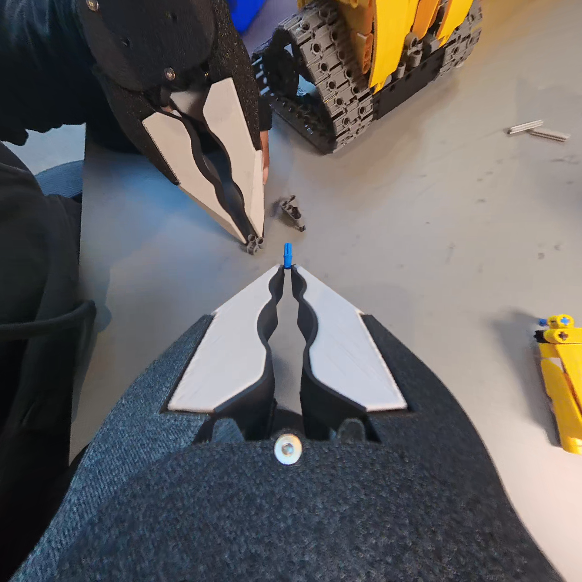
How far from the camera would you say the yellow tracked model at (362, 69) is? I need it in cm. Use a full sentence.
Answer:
Seen from the camera, the yellow tracked model at (362, 69) lies at a depth of 18.1 cm.
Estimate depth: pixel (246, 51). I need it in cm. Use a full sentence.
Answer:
The camera is separated from pixel (246, 51) by 14.1 cm.
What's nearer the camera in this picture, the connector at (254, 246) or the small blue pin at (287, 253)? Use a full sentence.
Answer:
Between the small blue pin at (287, 253) and the connector at (254, 246), the nearer to the camera turns out to be the small blue pin.
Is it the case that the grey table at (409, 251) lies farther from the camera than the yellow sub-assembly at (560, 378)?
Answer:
yep
